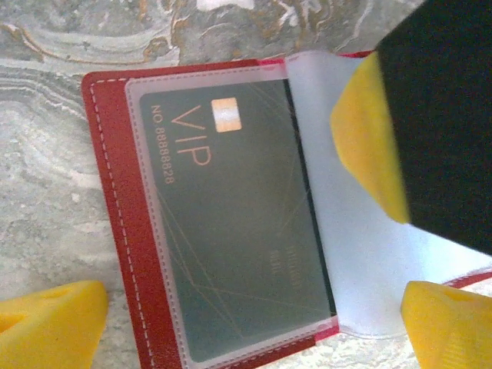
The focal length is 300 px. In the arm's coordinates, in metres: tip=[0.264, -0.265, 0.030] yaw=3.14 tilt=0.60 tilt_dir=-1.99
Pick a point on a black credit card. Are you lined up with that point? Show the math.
Black credit card: pixel (239, 231)
Where the gripper would land, going straight down: (248, 293)
Offset right in the picture ≈ -0.003 m
Offset up in the picture ≈ 0.020 m
Picture right, in the arm's axes = (cos(yaw), sin(yaw)) = (cos(3.14), sin(3.14)) = (-1.000, 0.002)
Picture up, in the arm's axes = (-sin(yaw), cos(yaw)) = (-0.002, -1.000)
Move = offset right × picture right + offset up × picture up = -0.003 × (-1.000, 0.002) + 0.020 × (-0.002, -1.000) = (0.003, -0.020) m
New position = tip + move = (0.264, -0.265) + (0.003, -0.020) = (0.267, -0.285) m
Distance to move = √(0.003² + (-0.020)²) = 0.02022 m
Lined up (within 0.02 m)? 0.02022 ≥ 0.02, so no
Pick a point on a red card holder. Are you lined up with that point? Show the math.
Red card holder: pixel (108, 216)
Where the gripper would land, going straight down: (248, 293)
Offset right in the picture ≈ -0.044 m
Offset up in the picture ≈ 0.025 m
Picture right, in the arm's axes = (cos(yaw), sin(yaw)) = (cos(3.14), sin(3.14)) = (-1.000, 0.002)
Picture up, in the arm's axes = (-sin(yaw), cos(yaw)) = (-0.002, -1.000)
Move = offset right × picture right + offset up × picture up = -0.044 × (-1.000, 0.002) + 0.025 × (-0.002, -1.000) = (0.044, -0.025) m
New position = tip + move = (0.264, -0.265) + (0.044, -0.025) = (0.308, -0.290) m
Distance to move = √(0.044² + (-0.025)²) = 0.051 m
Lined up (within 0.02 m)? 0.051 ≥ 0.02, so no
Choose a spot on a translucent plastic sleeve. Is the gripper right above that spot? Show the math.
Translucent plastic sleeve: pixel (361, 262)
Where the gripper would land, going straight down: (248, 293)
Offset right in the picture ≈ 0.042 m
Offset up in the picture ≈ 0.008 m
Picture right, in the arm's axes = (cos(yaw), sin(yaw)) = (cos(3.14), sin(3.14)) = (-1.000, 0.002)
Picture up, in the arm's axes = (-sin(yaw), cos(yaw)) = (-0.002, -1.000)
Move = offset right × picture right + offset up × picture up = 0.042 × (-1.000, 0.002) + 0.008 × (-0.002, -1.000) = (-0.042, -0.008) m
New position = tip + move = (0.264, -0.265) + (-0.042, -0.008) = (0.222, -0.273) m
Distance to move = √((-0.042)² + (-0.008)²) = 0.043 m
Lined up (within 0.02 m)? 0.043 ≥ 0.02, so no
